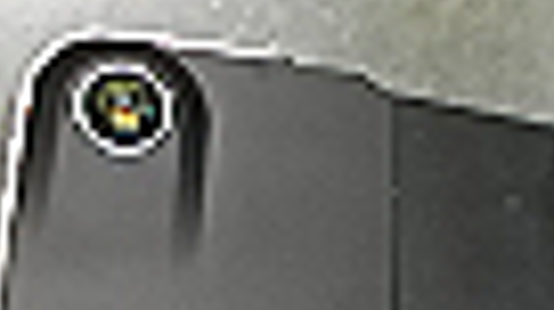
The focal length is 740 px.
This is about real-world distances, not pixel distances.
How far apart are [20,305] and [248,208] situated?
0.135m

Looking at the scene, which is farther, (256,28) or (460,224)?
(256,28)

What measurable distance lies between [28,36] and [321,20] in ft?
0.960

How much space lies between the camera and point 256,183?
477 millimetres

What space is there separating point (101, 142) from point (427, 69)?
50.9 cm

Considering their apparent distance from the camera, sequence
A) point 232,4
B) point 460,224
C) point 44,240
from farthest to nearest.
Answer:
point 232,4, point 460,224, point 44,240

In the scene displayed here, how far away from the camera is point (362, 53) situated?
2.832 ft

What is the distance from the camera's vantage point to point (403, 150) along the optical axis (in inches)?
22.01

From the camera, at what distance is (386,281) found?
0.473m

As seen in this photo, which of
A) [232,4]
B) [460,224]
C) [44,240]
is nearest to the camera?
[44,240]

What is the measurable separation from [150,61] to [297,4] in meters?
0.405

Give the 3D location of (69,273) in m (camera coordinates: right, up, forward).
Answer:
(-0.113, -0.067, 0.441)

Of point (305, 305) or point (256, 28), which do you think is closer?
point (305, 305)

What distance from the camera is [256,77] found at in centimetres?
50.1

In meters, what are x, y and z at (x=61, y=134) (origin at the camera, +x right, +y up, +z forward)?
(-0.118, 0.010, 0.460)

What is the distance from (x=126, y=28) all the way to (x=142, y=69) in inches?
14.04

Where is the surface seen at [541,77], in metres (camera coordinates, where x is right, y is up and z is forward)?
(0.330, 0.101, 0.902)

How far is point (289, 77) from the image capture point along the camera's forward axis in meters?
0.507

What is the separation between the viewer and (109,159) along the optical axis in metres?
0.462

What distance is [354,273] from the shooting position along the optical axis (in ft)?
1.539

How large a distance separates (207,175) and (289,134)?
5.9 centimetres

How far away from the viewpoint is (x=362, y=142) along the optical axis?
1.653 ft
